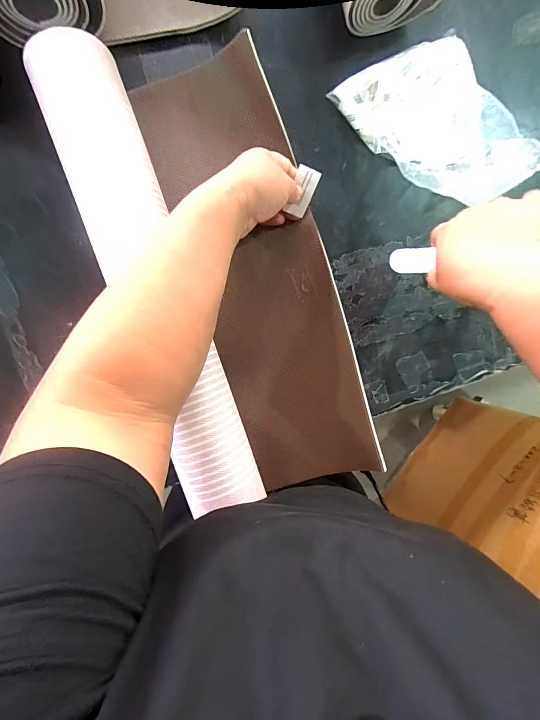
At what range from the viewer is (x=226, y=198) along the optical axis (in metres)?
0.271

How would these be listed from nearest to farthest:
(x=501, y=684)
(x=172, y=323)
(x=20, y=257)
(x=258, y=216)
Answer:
(x=501, y=684) → (x=172, y=323) → (x=258, y=216) → (x=20, y=257)

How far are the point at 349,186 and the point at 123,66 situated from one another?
0.292m

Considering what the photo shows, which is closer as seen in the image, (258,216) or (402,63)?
(258,216)

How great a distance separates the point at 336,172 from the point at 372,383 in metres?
0.270

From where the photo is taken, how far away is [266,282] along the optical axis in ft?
1.283

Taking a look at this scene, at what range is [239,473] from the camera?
32.6cm

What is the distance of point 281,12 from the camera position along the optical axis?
1.288ft

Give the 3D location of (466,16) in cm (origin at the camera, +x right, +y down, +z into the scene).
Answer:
(25.4, -44.4, 42.0)

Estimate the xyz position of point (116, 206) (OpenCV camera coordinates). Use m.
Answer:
(-0.146, -0.145, 0.309)

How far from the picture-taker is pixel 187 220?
263 millimetres

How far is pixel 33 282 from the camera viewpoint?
0.371m

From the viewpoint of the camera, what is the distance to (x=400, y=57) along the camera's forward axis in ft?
1.224

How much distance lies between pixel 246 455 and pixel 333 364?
14.2 cm

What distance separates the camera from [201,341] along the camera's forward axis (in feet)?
0.849

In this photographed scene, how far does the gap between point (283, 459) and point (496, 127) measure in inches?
18.79

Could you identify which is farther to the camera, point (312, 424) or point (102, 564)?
point (312, 424)

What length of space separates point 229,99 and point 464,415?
1.102 metres

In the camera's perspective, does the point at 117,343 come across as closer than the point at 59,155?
Yes

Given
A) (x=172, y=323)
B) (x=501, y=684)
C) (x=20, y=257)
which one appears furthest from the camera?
(x=20, y=257)

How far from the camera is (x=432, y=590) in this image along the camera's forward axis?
0.610ft

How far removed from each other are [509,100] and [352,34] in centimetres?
23.1

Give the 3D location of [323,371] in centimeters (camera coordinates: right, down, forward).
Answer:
(6.4, 1.4, 38.7)
